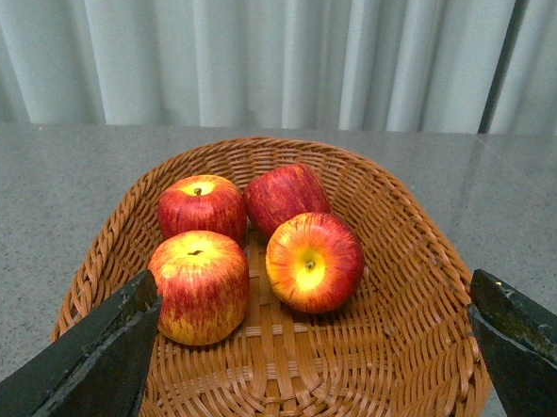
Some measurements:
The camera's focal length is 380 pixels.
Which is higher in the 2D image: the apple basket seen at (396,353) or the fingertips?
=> The fingertips
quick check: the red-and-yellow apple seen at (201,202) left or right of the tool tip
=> Left
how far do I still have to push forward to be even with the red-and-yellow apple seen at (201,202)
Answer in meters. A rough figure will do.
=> 0.17m
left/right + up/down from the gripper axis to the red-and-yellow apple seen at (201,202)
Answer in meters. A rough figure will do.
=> Left 0.06m and down 0.08m
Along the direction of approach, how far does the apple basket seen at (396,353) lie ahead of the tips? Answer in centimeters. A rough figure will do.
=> 8cm
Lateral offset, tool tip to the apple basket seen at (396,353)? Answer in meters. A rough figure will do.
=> Right 0.07m
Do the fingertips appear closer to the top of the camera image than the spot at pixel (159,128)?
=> No
